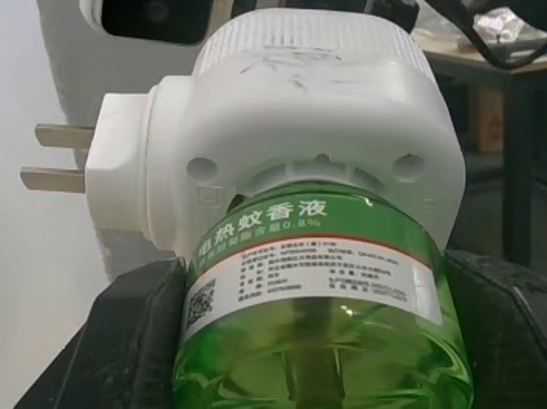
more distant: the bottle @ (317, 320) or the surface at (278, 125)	The surface at (278, 125)
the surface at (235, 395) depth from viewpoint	7.8 centimetres
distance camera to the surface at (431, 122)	9.8 centimetres
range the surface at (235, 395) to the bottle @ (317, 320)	1.6 centimetres
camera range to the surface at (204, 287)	8.1 centimetres
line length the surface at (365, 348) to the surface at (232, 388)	1.8 centimetres
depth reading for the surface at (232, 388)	7.7 centimetres
